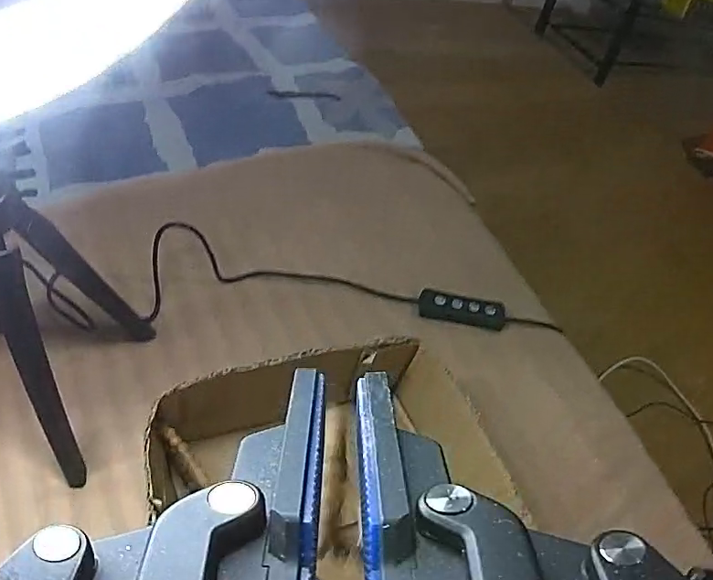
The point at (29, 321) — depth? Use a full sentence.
The range from the camera to the point at (29, 321) is 24.4 cm.
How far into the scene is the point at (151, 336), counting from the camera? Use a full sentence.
The distance from the camera to the point at (151, 336) is 36.8 cm.
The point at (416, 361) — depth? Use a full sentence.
By my estimate, the point at (416, 361) is 34.1 cm from the camera.
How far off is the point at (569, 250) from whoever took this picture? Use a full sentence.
The point at (569, 250) lies at roughly 103.1 cm from the camera.
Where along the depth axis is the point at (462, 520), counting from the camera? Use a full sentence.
The camera sees the point at (462, 520) at a depth of 7.8 cm.
